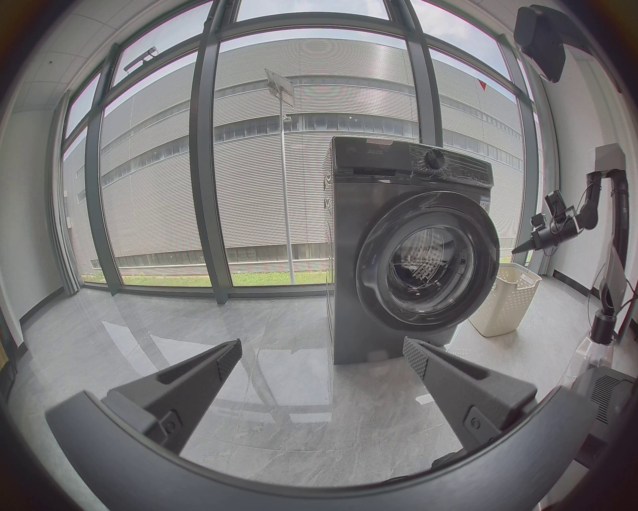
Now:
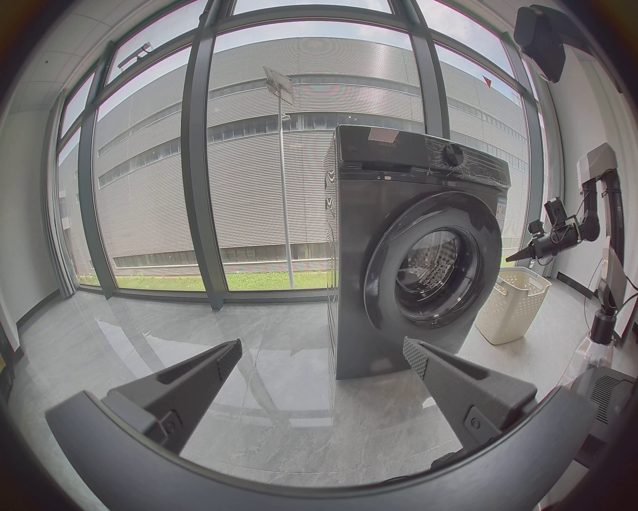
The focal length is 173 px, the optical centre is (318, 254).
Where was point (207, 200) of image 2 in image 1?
[214, 199]
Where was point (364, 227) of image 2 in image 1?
[357, 224]
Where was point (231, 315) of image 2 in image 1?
[235, 309]
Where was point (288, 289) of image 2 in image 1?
[290, 284]
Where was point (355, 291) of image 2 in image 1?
[350, 281]
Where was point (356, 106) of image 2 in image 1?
[356, 107]
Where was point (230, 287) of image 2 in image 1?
[235, 283]
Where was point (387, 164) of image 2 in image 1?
[375, 169]
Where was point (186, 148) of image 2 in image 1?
[195, 149]
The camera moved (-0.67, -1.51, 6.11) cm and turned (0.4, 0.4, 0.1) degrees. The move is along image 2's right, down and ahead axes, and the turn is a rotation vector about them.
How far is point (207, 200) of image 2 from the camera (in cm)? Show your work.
In image 1: (214, 199)
Lens distortion: too large to triangulate
Depth by eye ≈ 94.2 cm
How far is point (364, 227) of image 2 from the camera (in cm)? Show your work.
In image 1: (357, 224)
Lens distortion: small
Without the rotation = (357, 224) rotated by (-0.4, -0.4, -0.1) degrees = (356, 225)
Disparity in x = 356 − 364 = -8 px, too small to triangulate
Depth by eye ≈ 38.9 cm
